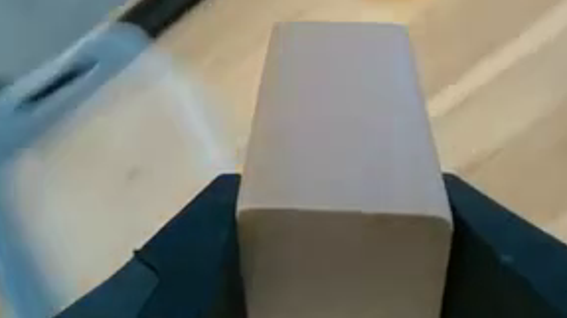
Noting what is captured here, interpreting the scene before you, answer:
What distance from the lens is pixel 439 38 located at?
1.285 ft

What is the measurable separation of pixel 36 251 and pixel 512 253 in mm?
421

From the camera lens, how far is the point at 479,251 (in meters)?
0.08

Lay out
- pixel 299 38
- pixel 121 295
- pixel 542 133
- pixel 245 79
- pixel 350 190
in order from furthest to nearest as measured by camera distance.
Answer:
1. pixel 245 79
2. pixel 542 133
3. pixel 299 38
4. pixel 350 190
5. pixel 121 295

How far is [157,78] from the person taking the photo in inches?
17.22

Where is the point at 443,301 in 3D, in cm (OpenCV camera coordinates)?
(2.2, 2.0, 9.2)

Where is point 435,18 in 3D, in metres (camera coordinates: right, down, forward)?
(0.094, -0.087, 0.393)

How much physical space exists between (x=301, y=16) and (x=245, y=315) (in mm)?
336

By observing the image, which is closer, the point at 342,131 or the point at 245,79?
the point at 342,131

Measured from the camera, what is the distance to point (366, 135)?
10.5cm

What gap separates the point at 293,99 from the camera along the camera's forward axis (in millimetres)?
113

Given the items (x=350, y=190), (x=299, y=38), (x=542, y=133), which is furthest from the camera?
(x=542, y=133)

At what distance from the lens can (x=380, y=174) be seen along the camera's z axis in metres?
0.10

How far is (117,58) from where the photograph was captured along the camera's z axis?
0.39 meters

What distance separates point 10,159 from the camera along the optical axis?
0.44 metres

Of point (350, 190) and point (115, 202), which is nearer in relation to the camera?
point (350, 190)

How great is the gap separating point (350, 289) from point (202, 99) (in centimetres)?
34.1

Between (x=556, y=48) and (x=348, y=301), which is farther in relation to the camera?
(x=556, y=48)

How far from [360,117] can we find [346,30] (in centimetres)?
3.3

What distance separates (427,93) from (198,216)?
0.32m

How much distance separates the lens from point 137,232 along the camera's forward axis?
0.43m

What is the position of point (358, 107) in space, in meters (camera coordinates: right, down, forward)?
(0.013, -0.009, 0.111)

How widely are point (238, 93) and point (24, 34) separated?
48.45 inches
